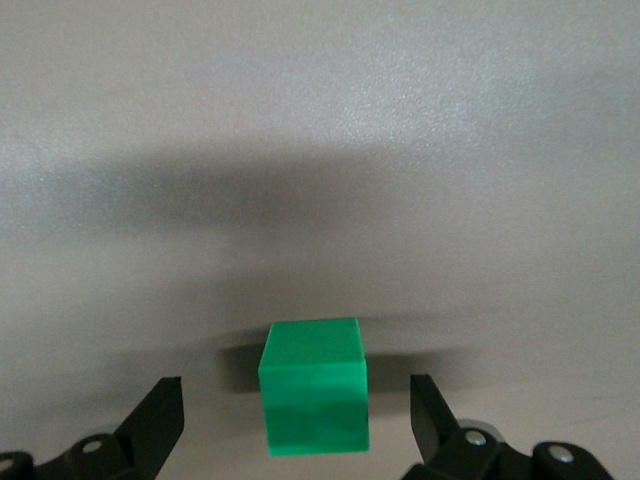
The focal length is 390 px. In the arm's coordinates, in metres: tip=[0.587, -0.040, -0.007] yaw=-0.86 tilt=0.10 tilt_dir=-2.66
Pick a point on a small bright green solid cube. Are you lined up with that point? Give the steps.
Small bright green solid cube: pixel (312, 372)
Going straight down, the gripper lands at: (297, 382)
Offset right in the image ≈ 0.009 m
Offset up in the image ≈ 0.025 m
Image right, in the arm's axes = (cos(yaw), sin(yaw)) = (cos(-0.86), sin(-0.86)) = (0.652, -0.758)
Image up, in the arm's axes = (-sin(yaw), cos(yaw)) = (0.758, 0.652)
Move = offset right · image right + offset up · image up = 0.009 · (0.652, -0.758) + 0.025 · (0.758, 0.652) = (0.025, 0.009) m
Target = tip + move = (0.587, -0.040) + (0.025, 0.009) = (0.612, -0.031) m
Distance to move = √(0.025² + 0.009²) = 0.027 m
Lined up (within 0.02 m)? 0.027 ≥ 0.02, so no
